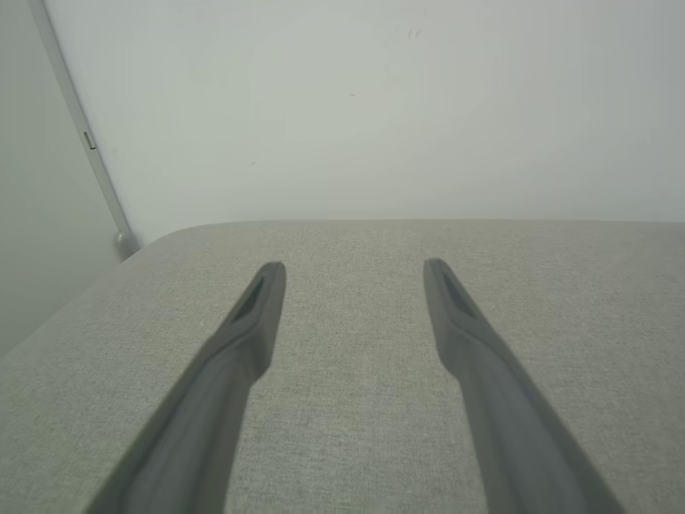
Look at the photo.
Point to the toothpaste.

No toothpaste in view, so I can't say.

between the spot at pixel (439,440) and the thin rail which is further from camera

the thin rail

